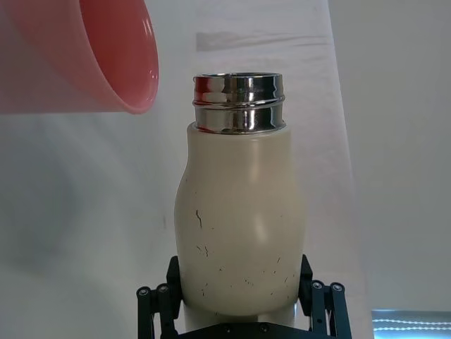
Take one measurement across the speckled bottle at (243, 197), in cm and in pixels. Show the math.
True size ≈ 6.0 cm
Edges: (175, 203), (298, 193)
Size in the image = √((298 − 175)² + (203 − 193)²) = 123 px
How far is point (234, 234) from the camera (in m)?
0.122
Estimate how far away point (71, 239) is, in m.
0.193
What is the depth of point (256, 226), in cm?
12.1
